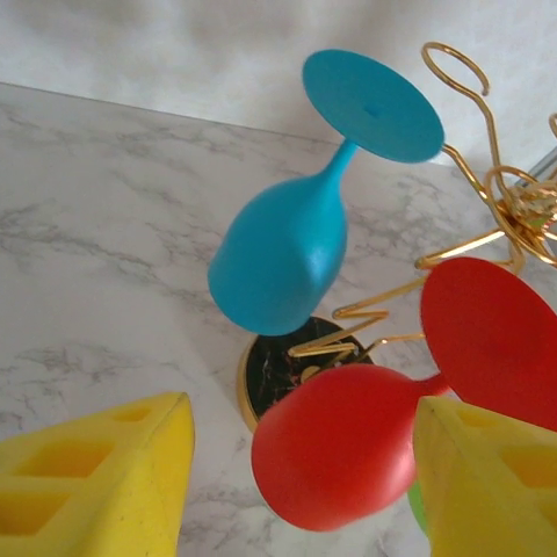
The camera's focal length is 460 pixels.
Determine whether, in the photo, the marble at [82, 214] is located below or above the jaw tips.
above
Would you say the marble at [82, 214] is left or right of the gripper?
left
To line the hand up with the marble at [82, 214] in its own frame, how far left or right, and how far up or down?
left by 23.4 cm, then down by 10.2 cm
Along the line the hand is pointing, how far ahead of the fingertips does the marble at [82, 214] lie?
36.7 cm
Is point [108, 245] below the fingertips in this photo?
no
